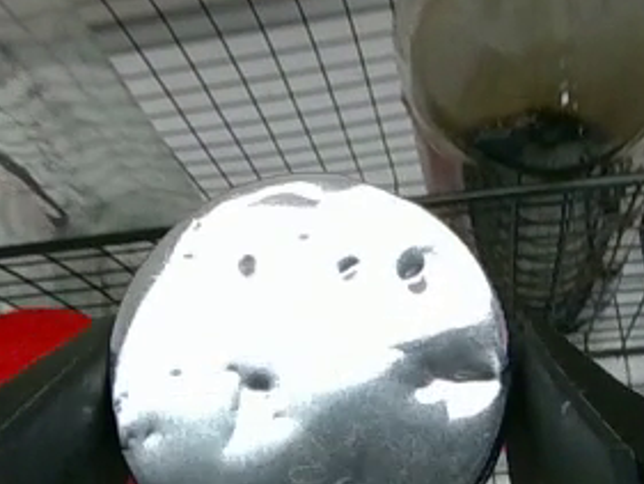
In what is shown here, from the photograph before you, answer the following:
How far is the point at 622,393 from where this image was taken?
10.4 cm

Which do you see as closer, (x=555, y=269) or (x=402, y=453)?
(x=402, y=453)

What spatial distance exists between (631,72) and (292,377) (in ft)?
0.319

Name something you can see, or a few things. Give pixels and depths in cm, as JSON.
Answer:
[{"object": "dark black-capped bottle", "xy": [555, 1], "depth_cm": 16.7}, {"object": "silver-lidded shaker", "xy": [312, 377], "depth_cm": 12.5}]

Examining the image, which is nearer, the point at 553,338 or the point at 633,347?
the point at 553,338

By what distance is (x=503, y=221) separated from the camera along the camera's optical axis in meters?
0.208

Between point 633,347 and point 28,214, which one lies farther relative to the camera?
point 633,347

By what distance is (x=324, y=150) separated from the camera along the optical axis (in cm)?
41.1

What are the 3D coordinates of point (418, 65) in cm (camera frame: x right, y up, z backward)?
(2.1, 3.8, -19.5)

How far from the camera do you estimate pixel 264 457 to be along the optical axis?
0.124 meters

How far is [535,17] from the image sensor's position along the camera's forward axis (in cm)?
17.1

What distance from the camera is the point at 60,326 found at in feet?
0.724

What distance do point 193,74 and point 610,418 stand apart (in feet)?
1.218

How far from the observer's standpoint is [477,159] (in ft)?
0.638

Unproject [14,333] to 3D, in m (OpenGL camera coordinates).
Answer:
(-0.074, -0.022, -0.222)

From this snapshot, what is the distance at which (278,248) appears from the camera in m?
0.129

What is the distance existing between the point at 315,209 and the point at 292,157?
28.4 centimetres

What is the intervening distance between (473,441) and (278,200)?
0.043m
